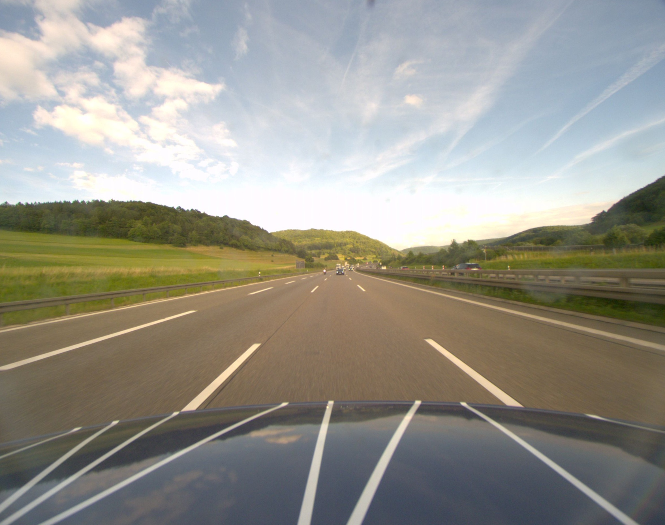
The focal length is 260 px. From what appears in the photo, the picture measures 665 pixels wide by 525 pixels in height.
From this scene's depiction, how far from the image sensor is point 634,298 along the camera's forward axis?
614cm

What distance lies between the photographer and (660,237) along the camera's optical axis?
179 ft

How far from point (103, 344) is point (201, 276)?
2821 cm

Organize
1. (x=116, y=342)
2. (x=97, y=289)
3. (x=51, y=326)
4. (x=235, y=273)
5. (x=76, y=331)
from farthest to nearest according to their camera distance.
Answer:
1. (x=235, y=273)
2. (x=97, y=289)
3. (x=51, y=326)
4. (x=76, y=331)
5. (x=116, y=342)

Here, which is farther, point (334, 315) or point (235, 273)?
point (235, 273)

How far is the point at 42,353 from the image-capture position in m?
5.53

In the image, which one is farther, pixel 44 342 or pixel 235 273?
pixel 235 273

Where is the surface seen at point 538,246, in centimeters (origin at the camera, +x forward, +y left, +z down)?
(7611, -6026, -472)

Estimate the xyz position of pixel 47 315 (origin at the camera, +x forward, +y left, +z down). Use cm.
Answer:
(1071, 1198, 223)

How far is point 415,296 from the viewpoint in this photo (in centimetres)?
1361

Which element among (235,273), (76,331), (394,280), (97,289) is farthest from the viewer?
(235,273)

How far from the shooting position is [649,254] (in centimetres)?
2418

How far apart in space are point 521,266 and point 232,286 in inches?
1595

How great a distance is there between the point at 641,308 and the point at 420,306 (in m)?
5.75

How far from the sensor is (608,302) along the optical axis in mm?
6720

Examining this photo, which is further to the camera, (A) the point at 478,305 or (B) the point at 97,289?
(B) the point at 97,289

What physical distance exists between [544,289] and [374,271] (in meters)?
43.4

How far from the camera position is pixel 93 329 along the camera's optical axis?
7.77 m

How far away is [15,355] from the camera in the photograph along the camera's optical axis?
5.40 m

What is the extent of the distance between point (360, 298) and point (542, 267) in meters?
34.0

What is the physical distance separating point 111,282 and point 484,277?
26.2 meters

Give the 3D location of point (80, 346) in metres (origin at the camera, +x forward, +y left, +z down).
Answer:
(5.92, 5.89, 1.96)

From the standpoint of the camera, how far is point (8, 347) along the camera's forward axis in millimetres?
6028
